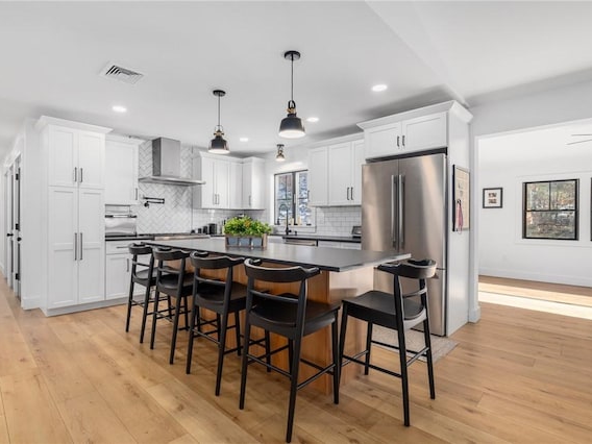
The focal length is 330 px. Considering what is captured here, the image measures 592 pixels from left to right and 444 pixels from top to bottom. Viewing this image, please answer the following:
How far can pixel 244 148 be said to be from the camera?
6255 millimetres

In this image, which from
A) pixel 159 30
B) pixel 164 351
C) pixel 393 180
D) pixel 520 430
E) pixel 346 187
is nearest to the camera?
pixel 520 430

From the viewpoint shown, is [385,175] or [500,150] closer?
[385,175]

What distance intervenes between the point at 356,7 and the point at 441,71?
55.1 inches

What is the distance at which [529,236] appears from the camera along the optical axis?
7.02 m

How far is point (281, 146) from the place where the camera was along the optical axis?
580 cm

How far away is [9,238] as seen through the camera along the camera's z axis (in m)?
5.71

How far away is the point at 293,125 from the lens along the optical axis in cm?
281

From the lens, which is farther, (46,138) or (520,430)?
(46,138)

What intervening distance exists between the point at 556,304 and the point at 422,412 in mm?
4053

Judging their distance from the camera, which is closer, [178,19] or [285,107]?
[178,19]

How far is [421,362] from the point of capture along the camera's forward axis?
2.86 meters

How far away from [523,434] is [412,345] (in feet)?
4.35

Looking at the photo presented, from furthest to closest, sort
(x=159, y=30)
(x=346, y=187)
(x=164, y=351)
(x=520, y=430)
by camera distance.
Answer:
1. (x=346, y=187)
2. (x=164, y=351)
3. (x=159, y=30)
4. (x=520, y=430)

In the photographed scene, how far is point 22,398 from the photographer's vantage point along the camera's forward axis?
217 centimetres

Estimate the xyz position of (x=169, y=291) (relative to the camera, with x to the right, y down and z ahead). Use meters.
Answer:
(-1.16, 0.63, 2.98)

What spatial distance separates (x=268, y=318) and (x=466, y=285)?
2974 mm

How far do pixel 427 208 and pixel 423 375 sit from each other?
1.71 m

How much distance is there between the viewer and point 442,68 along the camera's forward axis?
3.16 meters

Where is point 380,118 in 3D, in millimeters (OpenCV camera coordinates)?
(1043, -1281, 4157)

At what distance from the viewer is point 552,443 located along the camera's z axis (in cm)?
188

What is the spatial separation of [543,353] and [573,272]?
4.44 metres

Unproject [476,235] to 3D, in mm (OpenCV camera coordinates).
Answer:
(2157, 156, 4080)
